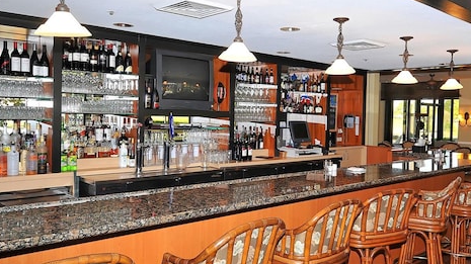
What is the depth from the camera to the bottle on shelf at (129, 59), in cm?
537.9
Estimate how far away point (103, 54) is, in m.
5.211
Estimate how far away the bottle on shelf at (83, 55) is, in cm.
503.5
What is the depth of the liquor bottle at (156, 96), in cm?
558.6
